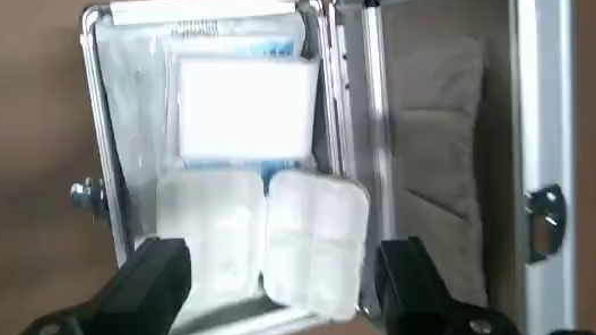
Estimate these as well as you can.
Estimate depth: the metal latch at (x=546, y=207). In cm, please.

The depth is 18.0 cm.

